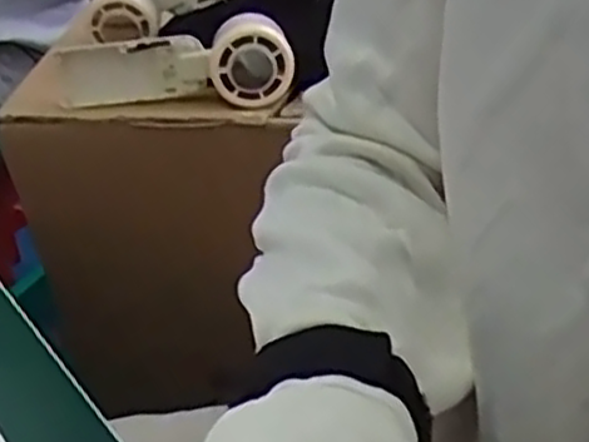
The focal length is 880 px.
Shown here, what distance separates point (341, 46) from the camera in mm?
369

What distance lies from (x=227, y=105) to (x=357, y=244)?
282mm

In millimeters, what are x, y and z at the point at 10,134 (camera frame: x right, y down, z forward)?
(-201, -61, 608)

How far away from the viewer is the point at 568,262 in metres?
0.278

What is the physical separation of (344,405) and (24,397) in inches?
6.47

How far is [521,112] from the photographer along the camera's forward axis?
0.264 metres

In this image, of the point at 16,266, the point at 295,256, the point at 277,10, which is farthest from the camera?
the point at 16,266

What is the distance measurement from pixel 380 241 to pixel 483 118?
0.254 ft

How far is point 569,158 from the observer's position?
26.3 centimetres

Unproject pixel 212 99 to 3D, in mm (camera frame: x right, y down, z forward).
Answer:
(-57, -84, 602)

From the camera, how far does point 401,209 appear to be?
1.131 feet

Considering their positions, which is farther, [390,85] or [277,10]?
[277,10]

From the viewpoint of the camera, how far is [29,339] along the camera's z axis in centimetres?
40.2

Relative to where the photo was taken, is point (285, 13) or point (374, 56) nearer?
point (374, 56)

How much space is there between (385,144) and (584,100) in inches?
4.67

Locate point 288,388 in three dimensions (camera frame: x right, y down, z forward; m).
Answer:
(-0.002, 0.051, 0.270)

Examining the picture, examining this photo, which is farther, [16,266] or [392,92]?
[16,266]

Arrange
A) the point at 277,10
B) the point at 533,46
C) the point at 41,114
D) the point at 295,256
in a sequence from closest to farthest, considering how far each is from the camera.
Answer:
the point at 533,46, the point at 295,256, the point at 41,114, the point at 277,10

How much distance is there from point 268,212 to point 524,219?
130mm

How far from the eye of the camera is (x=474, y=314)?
30.3cm

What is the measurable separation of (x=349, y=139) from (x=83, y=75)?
0.297m

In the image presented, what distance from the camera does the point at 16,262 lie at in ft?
4.897

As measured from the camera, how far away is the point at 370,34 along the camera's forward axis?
35.1cm
